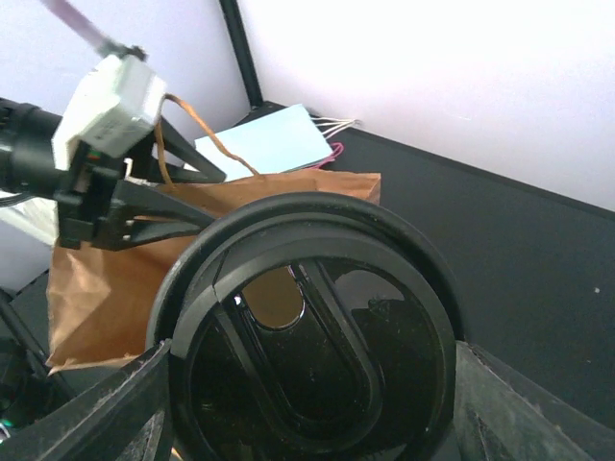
> Which one is more in the foreground, the spot at pixel (490, 431) or the spot at pixel (476, 328)?
The spot at pixel (490, 431).
> Would you say the spot at pixel (321, 348) sits under 0.2m away from the camera? Reply YES or NO.
YES.
> Range to the spot at pixel (558, 281), in meters?
0.54m.
> How far does the camera sit from the spot at pixel (356, 266), in meters?
0.09m.
> I'd like to know the distance between the spot at pixel (356, 266) and the spot at pixel (490, 431). I need it in meters.
0.05m.
